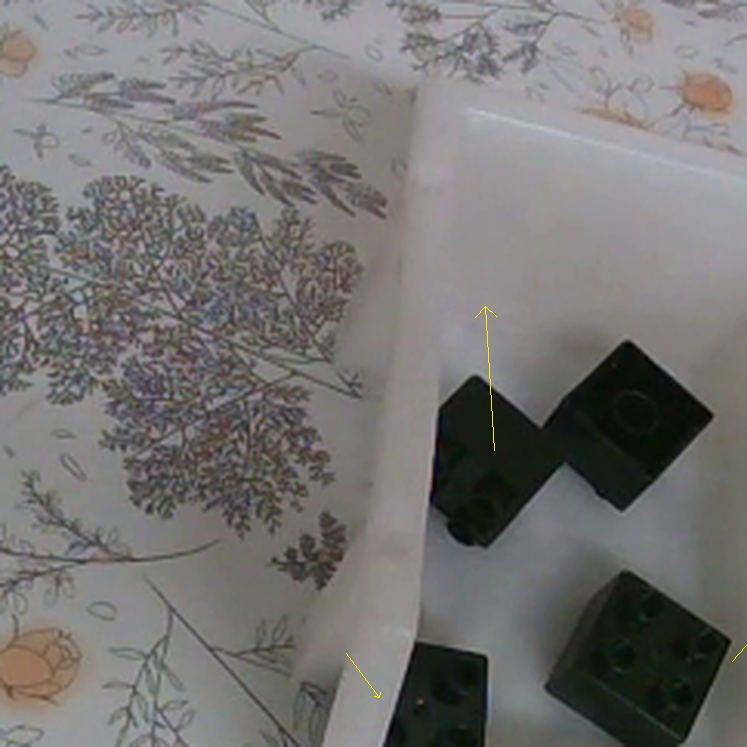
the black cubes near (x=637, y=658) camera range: 28.7 centimetres
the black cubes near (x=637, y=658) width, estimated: 3.5 centimetres
